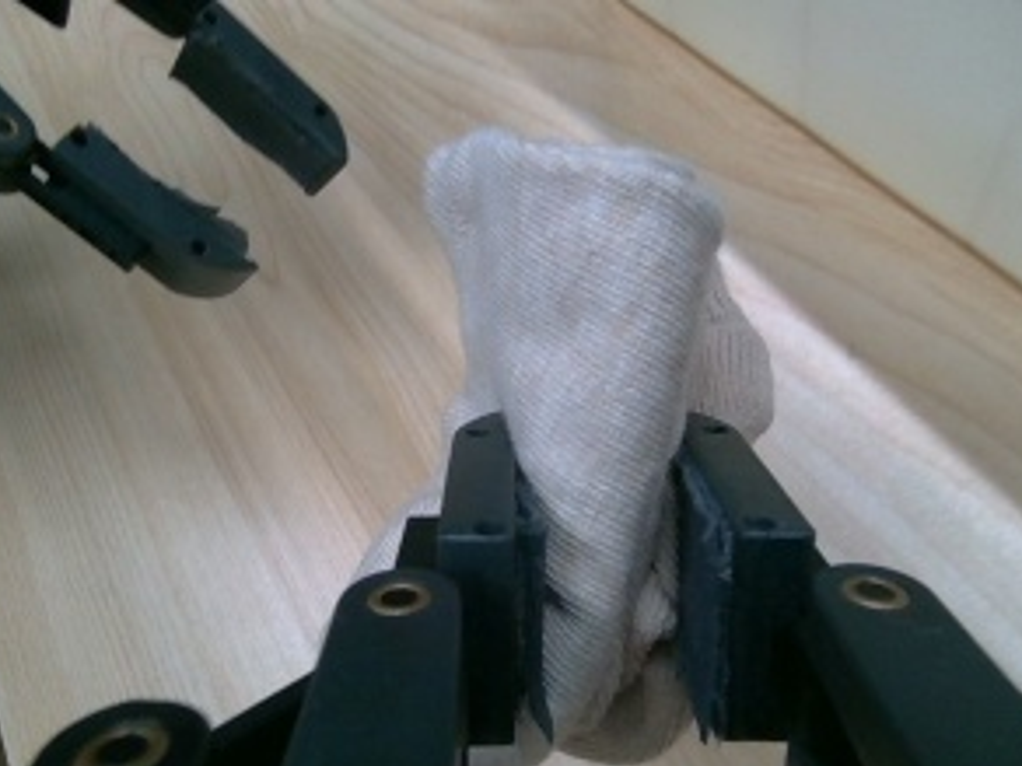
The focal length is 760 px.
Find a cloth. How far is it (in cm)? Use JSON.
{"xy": [614, 344], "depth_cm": 8.0}
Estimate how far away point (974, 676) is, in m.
0.056
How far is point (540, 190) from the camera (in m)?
0.080
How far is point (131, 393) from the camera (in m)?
0.236
